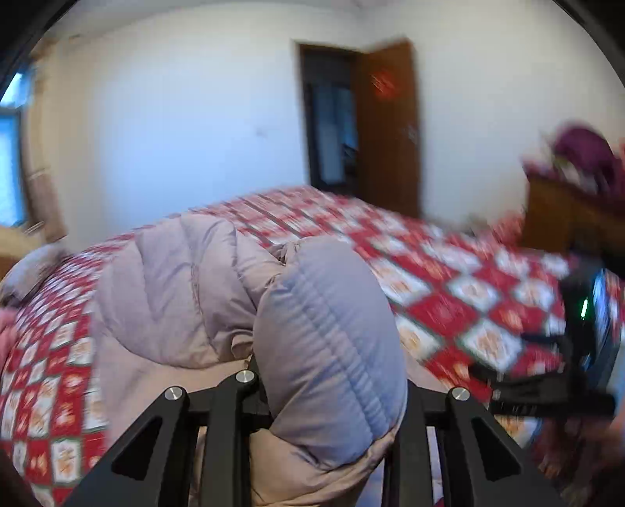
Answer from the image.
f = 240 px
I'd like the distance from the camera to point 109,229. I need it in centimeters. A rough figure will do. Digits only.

144

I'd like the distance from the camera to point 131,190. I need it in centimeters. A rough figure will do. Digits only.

146

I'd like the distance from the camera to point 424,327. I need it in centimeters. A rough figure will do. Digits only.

31

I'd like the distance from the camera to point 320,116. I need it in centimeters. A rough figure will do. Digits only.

352

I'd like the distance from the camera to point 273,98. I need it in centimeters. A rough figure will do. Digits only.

179

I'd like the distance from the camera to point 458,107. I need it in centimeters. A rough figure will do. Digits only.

136

